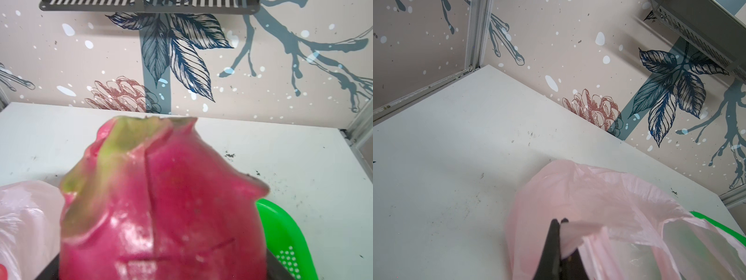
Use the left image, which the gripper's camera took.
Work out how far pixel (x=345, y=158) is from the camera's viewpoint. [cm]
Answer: around 57.3 cm
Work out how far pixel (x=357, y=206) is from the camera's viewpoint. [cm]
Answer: around 48.7 cm
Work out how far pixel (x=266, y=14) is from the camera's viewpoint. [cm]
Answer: around 46.4 cm
